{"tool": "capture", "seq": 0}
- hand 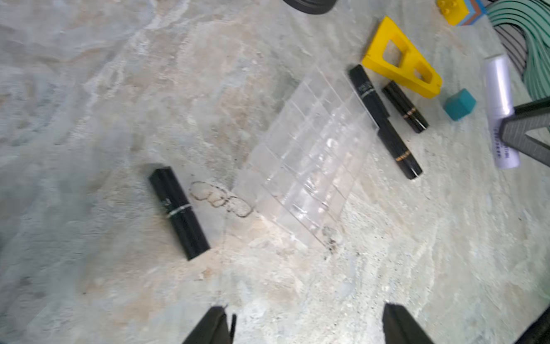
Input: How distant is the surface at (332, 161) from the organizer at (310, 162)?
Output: around 30 millimetres
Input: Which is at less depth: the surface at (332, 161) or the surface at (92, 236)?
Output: the surface at (92, 236)
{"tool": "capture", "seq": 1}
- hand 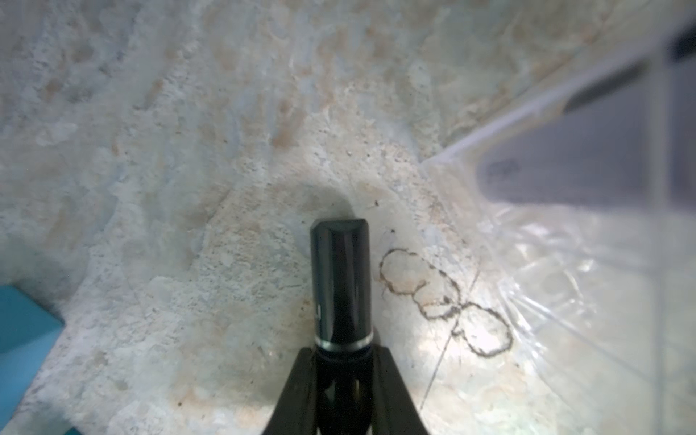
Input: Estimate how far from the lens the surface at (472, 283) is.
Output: around 94 millimetres
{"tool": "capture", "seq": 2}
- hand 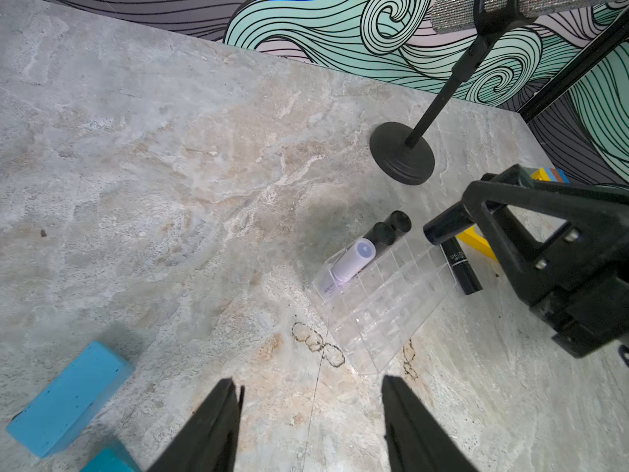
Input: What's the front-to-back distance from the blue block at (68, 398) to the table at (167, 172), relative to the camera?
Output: around 123 millimetres
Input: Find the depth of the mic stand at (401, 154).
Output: around 403 millimetres
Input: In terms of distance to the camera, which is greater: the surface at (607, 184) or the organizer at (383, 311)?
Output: the surface at (607, 184)
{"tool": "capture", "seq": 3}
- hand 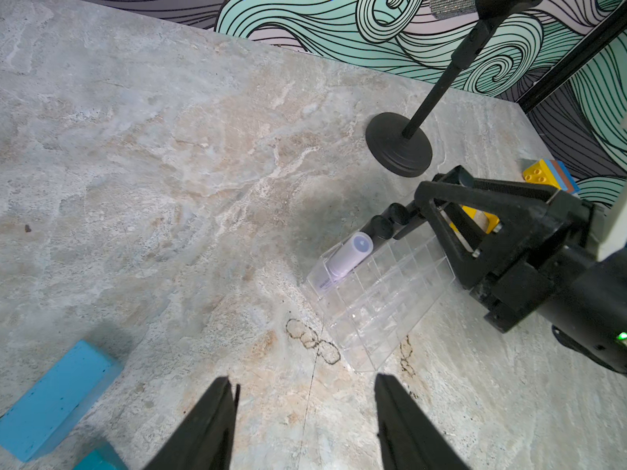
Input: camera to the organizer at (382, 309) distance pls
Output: around 289 millimetres
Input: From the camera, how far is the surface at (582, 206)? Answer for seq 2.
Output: around 149 millimetres
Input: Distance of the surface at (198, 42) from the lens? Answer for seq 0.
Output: around 310 millimetres
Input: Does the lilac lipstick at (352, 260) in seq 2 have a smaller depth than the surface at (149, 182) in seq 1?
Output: no
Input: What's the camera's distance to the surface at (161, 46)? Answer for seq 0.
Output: around 296 millimetres
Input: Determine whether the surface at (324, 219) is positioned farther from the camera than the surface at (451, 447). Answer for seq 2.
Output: yes
